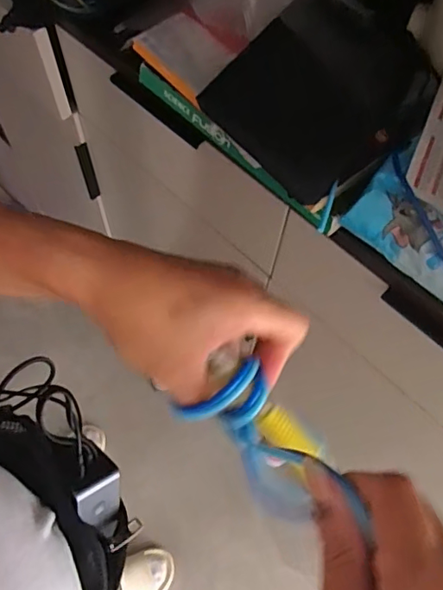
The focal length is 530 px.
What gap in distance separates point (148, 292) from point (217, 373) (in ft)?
0.227

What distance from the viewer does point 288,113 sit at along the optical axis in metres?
0.481

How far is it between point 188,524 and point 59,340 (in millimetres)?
638

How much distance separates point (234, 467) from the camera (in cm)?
138.1

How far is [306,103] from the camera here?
48.5 cm

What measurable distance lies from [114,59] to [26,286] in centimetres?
40.0

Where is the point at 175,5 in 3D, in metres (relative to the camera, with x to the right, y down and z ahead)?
(-0.052, -0.325, 0.565)

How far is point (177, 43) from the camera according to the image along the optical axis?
0.537 m

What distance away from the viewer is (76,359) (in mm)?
1545

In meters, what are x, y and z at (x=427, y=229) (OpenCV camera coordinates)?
(0.167, -0.056, 0.434)

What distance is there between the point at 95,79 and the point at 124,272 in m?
0.570

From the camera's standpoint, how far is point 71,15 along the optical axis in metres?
0.608

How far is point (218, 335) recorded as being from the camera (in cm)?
30.6

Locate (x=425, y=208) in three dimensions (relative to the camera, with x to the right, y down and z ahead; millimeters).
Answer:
(170, -75, 444)

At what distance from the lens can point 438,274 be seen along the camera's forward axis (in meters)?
0.429

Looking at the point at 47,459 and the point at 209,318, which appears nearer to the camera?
the point at 209,318

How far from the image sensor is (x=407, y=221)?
1.426 feet

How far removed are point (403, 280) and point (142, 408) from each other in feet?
3.696

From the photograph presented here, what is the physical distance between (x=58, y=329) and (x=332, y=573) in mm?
1483

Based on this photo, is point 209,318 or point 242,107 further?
point 242,107
